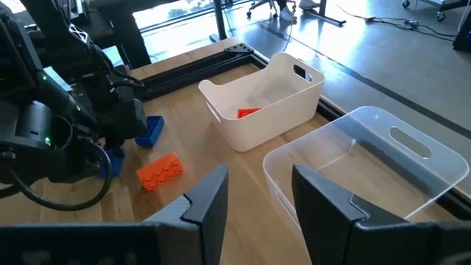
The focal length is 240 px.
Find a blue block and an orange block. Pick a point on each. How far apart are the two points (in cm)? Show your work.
Blue block: at (157, 122), depth ≈ 46.2 cm
Orange block: at (164, 169), depth ≈ 37.2 cm
Difference across the image ≈ 8.8 cm
Depth difference = 46.2 − 37.2 = 9.0 cm
Total distance = √(difference across the image² + depth difference²) = √(8.8² + 9.0²) = 12.6 cm
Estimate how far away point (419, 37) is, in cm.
243.5
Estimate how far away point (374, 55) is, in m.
2.29
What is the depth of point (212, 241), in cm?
7.4
